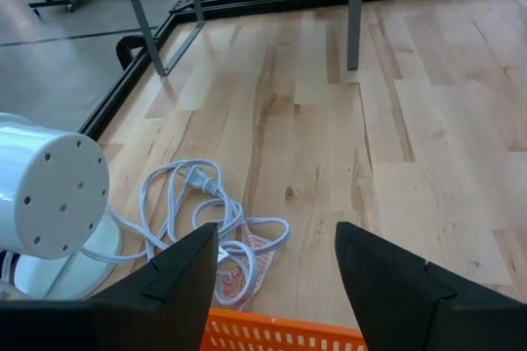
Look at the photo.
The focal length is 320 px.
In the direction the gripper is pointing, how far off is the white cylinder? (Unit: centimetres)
7.9 cm
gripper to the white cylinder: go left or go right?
Left
